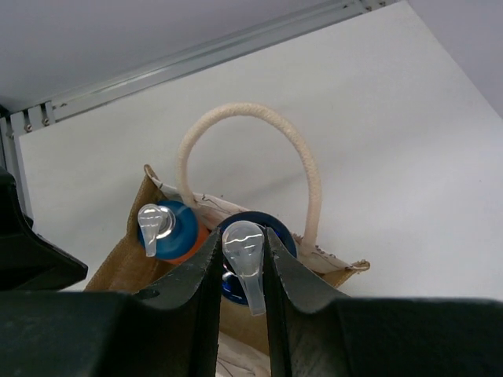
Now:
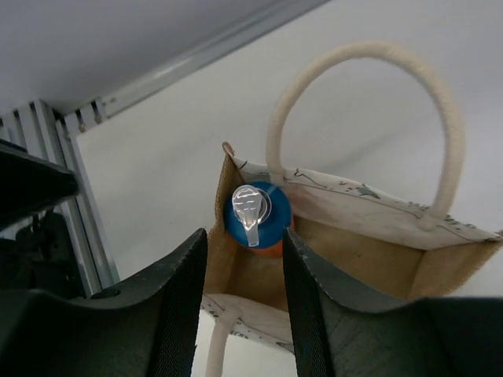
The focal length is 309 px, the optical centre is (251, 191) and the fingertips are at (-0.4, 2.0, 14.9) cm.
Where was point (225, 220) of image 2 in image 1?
[139, 232]
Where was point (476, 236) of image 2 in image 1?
[339, 264]
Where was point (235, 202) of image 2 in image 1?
[139, 218]
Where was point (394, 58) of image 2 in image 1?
[269, 119]
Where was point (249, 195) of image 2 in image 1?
[152, 214]
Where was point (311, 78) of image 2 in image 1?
[207, 125]
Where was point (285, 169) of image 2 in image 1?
[193, 193]
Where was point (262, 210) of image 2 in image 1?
[165, 227]
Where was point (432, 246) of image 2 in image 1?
[323, 270]
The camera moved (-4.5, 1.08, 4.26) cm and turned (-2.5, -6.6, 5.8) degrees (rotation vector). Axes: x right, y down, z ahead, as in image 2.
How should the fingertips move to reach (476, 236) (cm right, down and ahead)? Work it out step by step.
Match in image 1: (339, 264)
Lens distortion: small
Without the rotation = (339, 264) rotated by (2.5, 6.6, -5.8) degrees = (385, 241)
Parallax in x = 385 - 476 = -91 px
Pixels from centre = 385 - 251 = 134 px
Depth = (focal length * move right - pixels from centre * move ahead) / parallax = (309 * (-4.5) - 134 * 4.26) / (-91) = (-1390.5 - 570.84) / (-91) = -1961.34 / (-91) = 21.6 cm
Right of the camera: about 16.0 cm
Down from the camera: about 3.2 cm
From the fingertips = (right, down, depth) - fingertips = (16.0, 3.2, 21.6) - (-0.4, 2.0, 14.9) = (16.4, 1.2, 6.7) cm
If I closed now, would that point be between the fingertips? no
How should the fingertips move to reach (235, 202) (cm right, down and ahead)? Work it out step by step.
Match in image 1: (139, 218)
Lens distortion: small
Without the rotation = (139, 218) rotated by (2.5, 6.6, -5.8) degrees = (181, 213)
Parallax in x = 181 - 235 = -54 px
Pixels from centre = 181 - 251 = -70 px
Depth = (focal length * move right - pixels from centre * move ahead) / parallax = (309 * (-4.5) - (-70) * 4.26) / (-54) = (-1390.5 - (-298.2)) / (-54) = -1092.3 / (-54) = 20.2 cm
Right of the camera = (x - centre x) * depth / focal length = (235 - 251) * 20.2 / 309 = -1.0 cm
Down from the camera = (y - centre y) * depth / focal length = (202 - 191) * 20.2 / 309 = 0.7 cm
From the fingertips = (right, down, depth) - fingertips = (-1.0, 0.7, 20.2) - (-0.4, 2.0, 14.9) = (-0.6, -1.3, 5.3) cm
If I closed now, would that point be between the fingertips? no
